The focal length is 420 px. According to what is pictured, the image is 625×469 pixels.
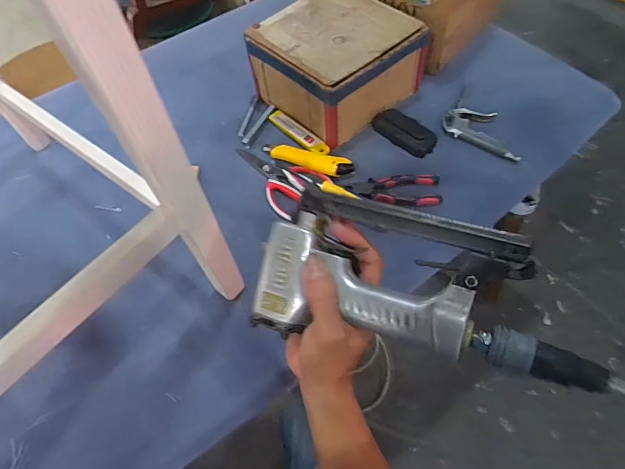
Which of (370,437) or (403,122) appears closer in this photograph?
(370,437)

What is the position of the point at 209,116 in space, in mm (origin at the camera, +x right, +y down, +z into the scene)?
(-193, -221, 778)

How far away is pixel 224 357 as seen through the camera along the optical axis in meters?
0.522

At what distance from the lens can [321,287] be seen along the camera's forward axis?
13.00 inches

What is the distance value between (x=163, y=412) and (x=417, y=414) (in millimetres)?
881

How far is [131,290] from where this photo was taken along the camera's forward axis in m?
0.568

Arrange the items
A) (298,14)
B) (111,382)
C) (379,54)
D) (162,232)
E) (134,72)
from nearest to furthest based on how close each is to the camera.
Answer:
(134,72) → (162,232) → (111,382) → (379,54) → (298,14)

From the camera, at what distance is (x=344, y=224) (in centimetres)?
35.4

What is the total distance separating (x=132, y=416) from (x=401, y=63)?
66.1 centimetres

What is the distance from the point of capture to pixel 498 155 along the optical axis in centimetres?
68.0

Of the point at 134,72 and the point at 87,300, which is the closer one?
the point at 134,72

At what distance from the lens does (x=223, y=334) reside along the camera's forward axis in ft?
1.741

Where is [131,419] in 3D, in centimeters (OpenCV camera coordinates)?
(-22.1, 22.6, 50.5)

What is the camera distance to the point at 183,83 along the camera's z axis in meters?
0.823

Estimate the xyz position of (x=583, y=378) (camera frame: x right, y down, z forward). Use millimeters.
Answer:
(177, 94, 276)

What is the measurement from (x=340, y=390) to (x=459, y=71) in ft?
2.090

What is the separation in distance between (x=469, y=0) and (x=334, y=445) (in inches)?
29.65

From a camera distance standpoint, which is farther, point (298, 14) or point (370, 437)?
point (298, 14)

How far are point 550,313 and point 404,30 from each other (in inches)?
40.76

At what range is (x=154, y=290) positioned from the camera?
565mm

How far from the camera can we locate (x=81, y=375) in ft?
1.734

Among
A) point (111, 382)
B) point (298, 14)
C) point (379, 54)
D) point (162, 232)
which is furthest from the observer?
point (298, 14)

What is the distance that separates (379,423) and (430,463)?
0.174 meters
